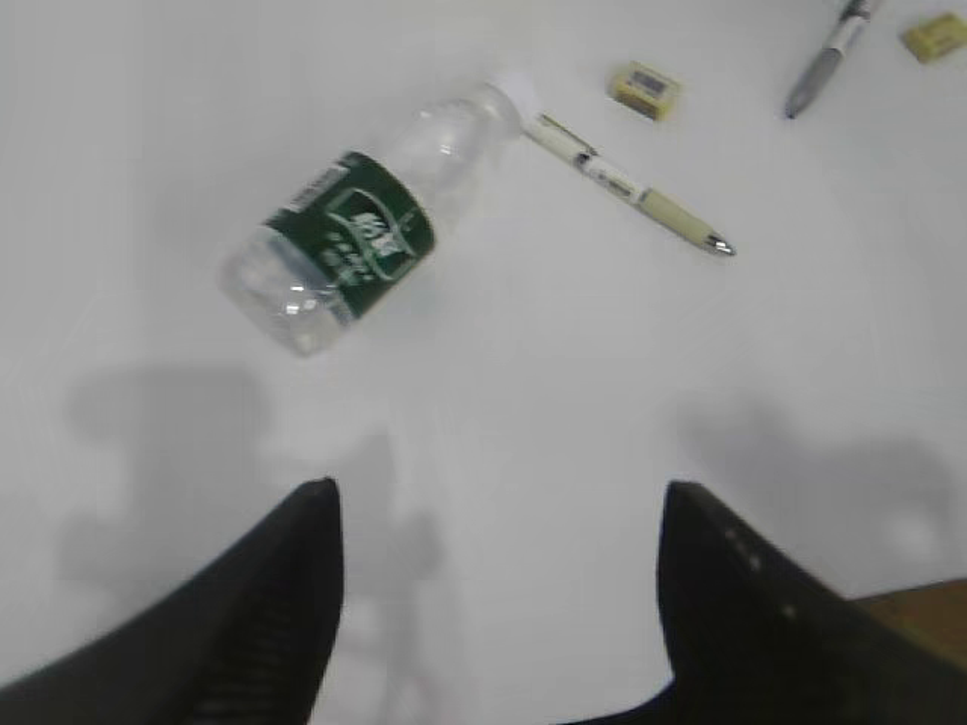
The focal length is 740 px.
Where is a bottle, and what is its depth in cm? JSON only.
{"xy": [334, 249], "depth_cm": 30.7}
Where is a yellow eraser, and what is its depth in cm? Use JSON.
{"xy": [639, 86], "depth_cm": 40.5}
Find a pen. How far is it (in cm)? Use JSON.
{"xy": [797, 101], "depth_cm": 41.5}
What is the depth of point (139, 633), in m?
0.075
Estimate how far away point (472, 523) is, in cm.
32.2
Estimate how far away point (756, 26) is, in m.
0.441
